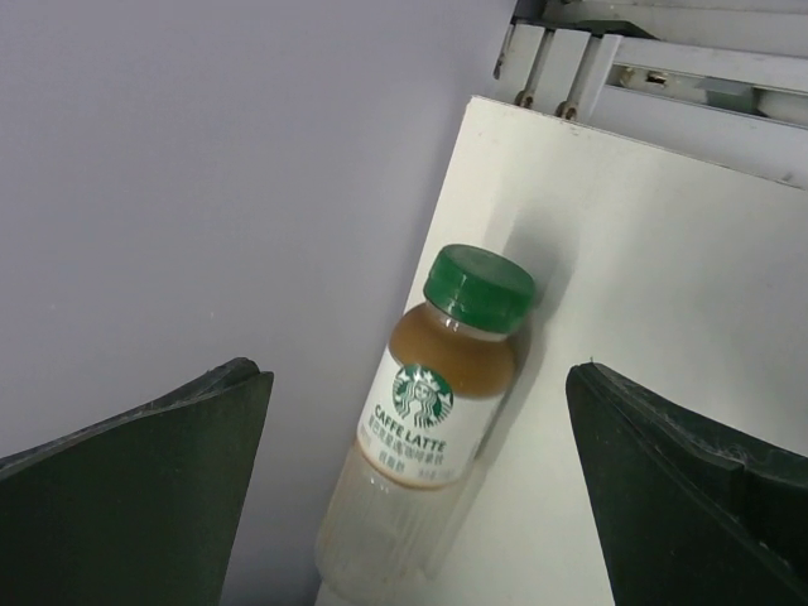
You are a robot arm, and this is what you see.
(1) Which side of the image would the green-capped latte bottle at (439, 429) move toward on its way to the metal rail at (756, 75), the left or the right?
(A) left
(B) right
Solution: B
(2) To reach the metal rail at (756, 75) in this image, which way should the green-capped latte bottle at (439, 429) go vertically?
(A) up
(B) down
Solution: A
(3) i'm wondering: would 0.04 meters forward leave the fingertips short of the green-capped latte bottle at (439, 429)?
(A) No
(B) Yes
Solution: A
